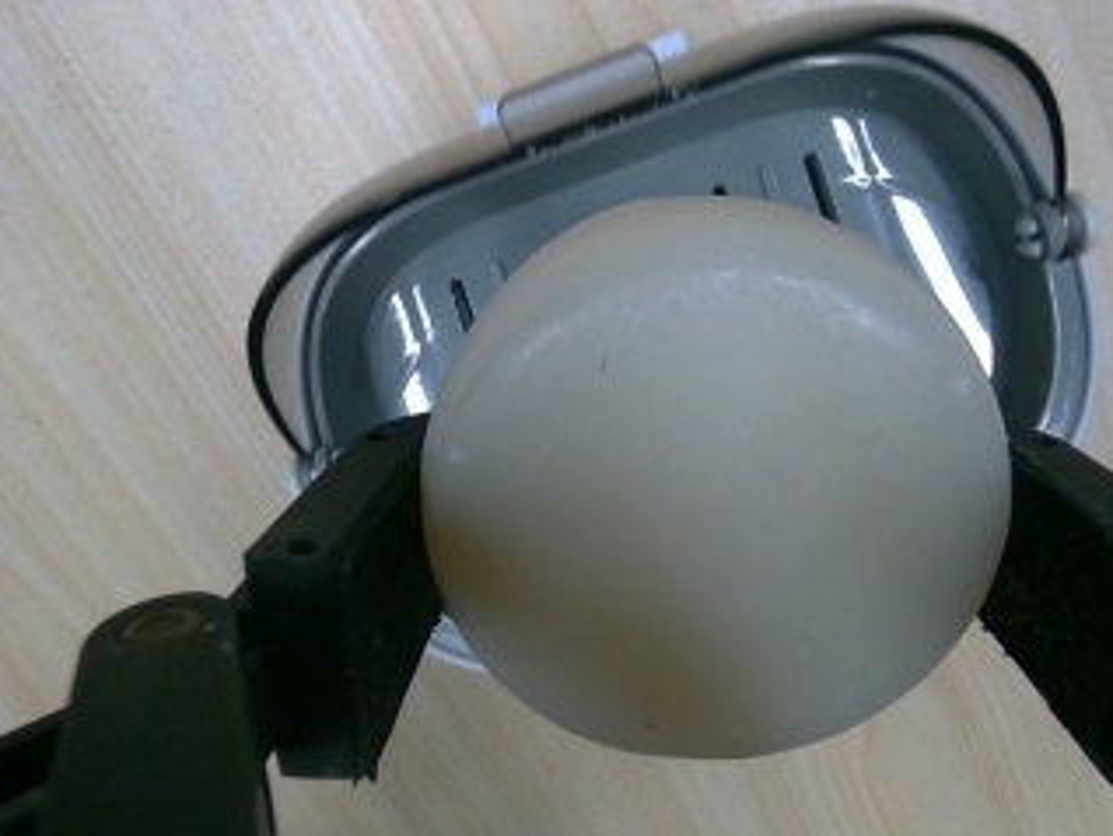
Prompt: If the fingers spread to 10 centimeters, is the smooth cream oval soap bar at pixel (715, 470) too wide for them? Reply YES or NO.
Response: NO

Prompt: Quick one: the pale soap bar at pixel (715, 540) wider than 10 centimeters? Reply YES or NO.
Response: NO

